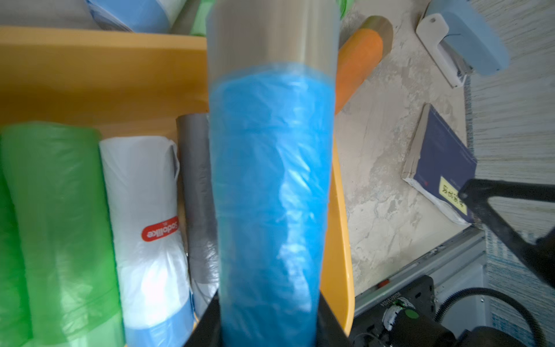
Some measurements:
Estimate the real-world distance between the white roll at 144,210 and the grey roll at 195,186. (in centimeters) approx. 3.5 centimeters
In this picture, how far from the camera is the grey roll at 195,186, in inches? approx. 5.7 inches
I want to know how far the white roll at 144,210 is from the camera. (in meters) approx. 0.128 meters
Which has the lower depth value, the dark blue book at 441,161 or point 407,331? point 407,331
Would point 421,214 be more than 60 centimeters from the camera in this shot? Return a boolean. false
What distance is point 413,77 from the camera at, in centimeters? approx. 31.1 centimeters
